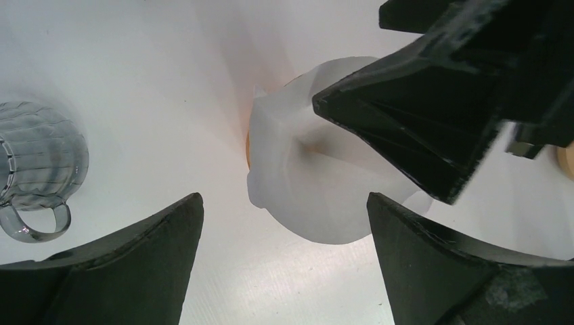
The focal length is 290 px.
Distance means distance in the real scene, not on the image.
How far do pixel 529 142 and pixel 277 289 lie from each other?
13.07 inches

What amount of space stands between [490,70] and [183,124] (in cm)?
31.1

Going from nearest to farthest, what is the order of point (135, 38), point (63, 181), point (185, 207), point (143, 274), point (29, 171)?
point (143, 274) → point (185, 207) → point (29, 171) → point (63, 181) → point (135, 38)

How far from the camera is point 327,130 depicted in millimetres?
171

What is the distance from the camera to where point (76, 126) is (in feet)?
1.035

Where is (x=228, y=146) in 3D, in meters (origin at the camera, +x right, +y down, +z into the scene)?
(-0.071, -0.020, 0.345)

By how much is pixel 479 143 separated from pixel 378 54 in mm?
303

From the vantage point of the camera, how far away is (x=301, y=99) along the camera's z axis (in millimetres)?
146

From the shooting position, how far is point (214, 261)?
0.356 m

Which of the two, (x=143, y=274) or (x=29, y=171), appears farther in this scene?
(x=29, y=171)

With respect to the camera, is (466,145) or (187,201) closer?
(466,145)

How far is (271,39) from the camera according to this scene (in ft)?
1.116

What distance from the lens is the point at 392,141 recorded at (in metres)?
0.130

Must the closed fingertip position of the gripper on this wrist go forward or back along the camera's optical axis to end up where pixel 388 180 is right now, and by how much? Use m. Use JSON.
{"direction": "forward", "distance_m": 0.019}

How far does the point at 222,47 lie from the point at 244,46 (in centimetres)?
2.5

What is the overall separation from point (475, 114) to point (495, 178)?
1.303ft

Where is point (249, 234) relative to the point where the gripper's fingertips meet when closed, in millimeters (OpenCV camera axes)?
(-47, 70, 210)

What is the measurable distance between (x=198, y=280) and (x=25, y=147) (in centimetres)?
22.3

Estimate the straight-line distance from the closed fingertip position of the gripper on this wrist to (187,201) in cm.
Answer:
4.8

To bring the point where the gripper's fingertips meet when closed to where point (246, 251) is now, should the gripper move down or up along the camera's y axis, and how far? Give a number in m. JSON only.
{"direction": "down", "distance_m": 0.092}

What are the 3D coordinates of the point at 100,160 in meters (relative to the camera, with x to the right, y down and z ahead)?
(-0.211, -0.004, 0.323)

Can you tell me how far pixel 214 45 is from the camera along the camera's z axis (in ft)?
1.084

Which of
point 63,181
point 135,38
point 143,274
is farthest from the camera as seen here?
point 135,38

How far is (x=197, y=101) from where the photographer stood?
33.3cm

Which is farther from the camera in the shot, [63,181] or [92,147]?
[92,147]

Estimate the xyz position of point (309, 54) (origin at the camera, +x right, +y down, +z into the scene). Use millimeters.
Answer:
(25, -131, 349)

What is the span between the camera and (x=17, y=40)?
299 millimetres
